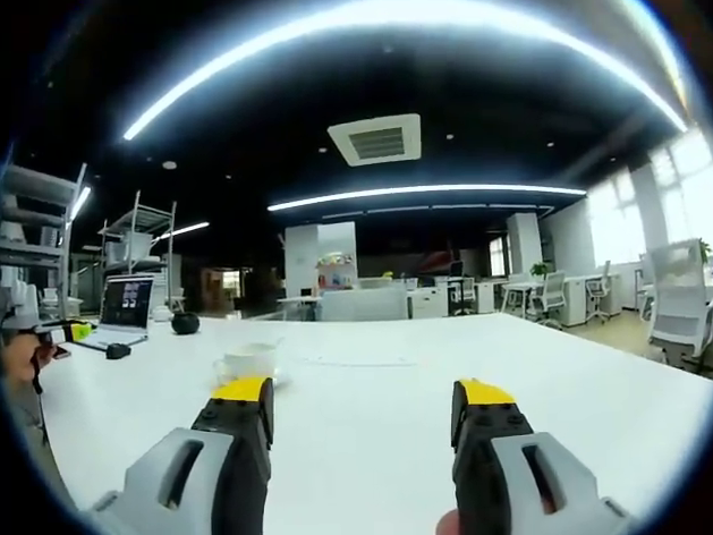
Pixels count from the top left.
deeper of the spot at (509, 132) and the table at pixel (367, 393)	The spot at (509, 132).
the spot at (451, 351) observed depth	53.3 centimeters.
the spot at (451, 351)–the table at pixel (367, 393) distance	27.9 centimeters.
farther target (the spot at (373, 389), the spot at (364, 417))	The spot at (373, 389).
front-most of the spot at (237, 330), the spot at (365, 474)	The spot at (365, 474).
